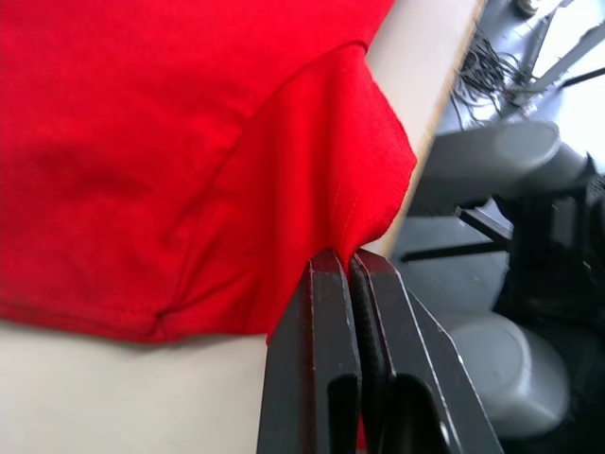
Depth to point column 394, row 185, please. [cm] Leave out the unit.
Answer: 10.1
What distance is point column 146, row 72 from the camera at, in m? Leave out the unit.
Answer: 0.142
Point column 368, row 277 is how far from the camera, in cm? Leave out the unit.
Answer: 7.4
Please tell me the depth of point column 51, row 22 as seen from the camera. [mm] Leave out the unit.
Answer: 148
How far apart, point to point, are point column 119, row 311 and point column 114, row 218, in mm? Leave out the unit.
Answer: 32
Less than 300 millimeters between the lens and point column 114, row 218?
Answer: Yes
